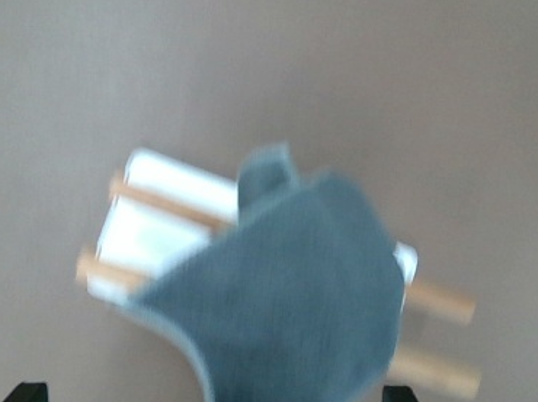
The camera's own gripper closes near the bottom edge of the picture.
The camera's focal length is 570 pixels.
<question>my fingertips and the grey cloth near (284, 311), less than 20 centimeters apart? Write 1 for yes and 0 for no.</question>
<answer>1</answer>
